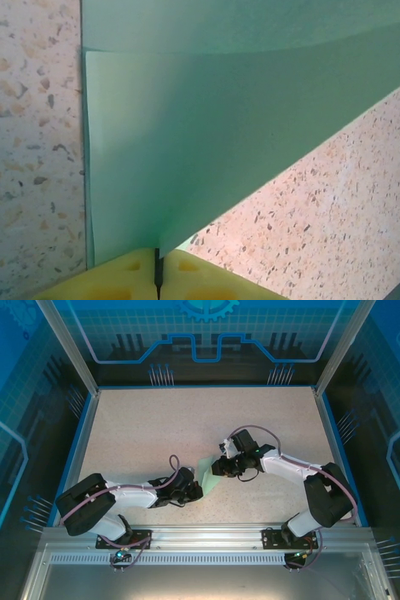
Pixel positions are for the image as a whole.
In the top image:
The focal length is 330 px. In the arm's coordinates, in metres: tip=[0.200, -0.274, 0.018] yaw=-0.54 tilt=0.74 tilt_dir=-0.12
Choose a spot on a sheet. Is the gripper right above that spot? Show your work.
Sheet: pixel (223, 111)
Where the gripper would land: (143, 255)
Gap right in the picture ~ 0.030 m
Gap up in the picture ~ 0.041 m
Picture right, in the arm's axes = (cos(yaw), sin(yaw)) = (cos(-0.54), sin(-0.54)) = (0.858, -0.514)
Picture up, in the arm's axes = (-sin(yaw), cos(yaw)) = (0.514, 0.858)
Move = gap right * picture right + gap up * picture up = 0.030 * (0.858, -0.514) + 0.041 * (0.514, 0.858) = (0.047, 0.020) m
New position = tip + move = (0.200, -0.274) + (0.047, 0.020) = (0.247, -0.254) m
Distance to move = sqrt(0.047**2 + 0.020**2) = 0.051 m
Lined up (within 0.02 m)? 0.051 >= 0.02, so no
